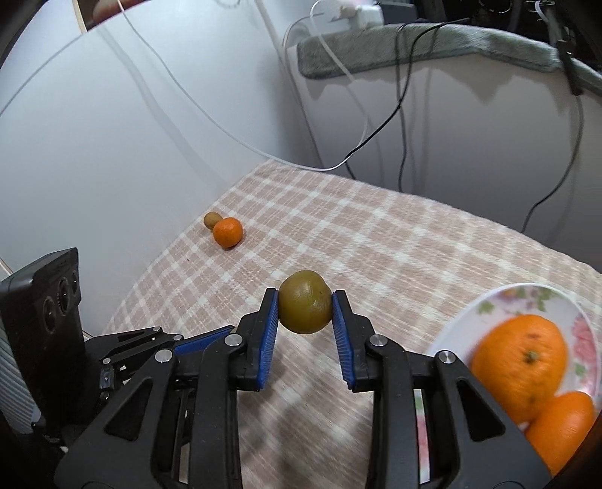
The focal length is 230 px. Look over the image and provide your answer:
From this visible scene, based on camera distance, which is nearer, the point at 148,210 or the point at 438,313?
the point at 438,313

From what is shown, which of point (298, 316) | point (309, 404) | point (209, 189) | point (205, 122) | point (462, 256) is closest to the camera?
point (298, 316)

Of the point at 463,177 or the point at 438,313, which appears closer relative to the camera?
the point at 438,313

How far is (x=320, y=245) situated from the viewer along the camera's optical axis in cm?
24.0

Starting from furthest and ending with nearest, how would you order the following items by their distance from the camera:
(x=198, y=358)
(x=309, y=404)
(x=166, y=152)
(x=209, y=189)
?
1. (x=209, y=189)
2. (x=166, y=152)
3. (x=309, y=404)
4. (x=198, y=358)

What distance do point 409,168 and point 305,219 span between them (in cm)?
24.7

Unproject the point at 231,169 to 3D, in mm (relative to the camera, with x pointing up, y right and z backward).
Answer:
(120, -126, -385)

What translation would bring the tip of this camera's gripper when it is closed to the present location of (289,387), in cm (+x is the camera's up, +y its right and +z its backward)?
(-8.0, -1.2, -2.4)

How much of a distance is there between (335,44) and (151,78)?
0.29m

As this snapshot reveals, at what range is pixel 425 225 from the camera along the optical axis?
0.700ft

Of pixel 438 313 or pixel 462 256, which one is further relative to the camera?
pixel 462 256

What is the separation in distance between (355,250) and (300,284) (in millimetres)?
121

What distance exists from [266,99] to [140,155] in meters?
0.25

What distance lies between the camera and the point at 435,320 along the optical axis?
15.2 centimetres

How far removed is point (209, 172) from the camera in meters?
0.36

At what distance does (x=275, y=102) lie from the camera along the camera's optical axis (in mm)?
396

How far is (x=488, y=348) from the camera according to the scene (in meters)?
0.09

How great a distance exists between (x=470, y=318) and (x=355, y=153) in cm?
40.1

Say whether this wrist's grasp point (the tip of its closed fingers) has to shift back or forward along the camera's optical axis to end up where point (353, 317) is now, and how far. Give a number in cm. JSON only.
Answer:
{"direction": "back", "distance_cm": 3.5}

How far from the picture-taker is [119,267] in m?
0.28

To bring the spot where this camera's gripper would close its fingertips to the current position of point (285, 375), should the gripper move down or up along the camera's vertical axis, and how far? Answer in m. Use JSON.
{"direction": "down", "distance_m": 0.073}

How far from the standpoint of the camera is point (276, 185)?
34.6 centimetres

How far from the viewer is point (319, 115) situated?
429 mm

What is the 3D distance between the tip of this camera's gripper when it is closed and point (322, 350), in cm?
6.7

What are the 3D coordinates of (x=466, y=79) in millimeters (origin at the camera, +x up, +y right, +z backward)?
(210, 216, -193)

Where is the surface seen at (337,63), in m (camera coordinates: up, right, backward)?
(0.286, 0.056, -0.298)

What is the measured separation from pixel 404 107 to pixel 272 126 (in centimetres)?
24.8
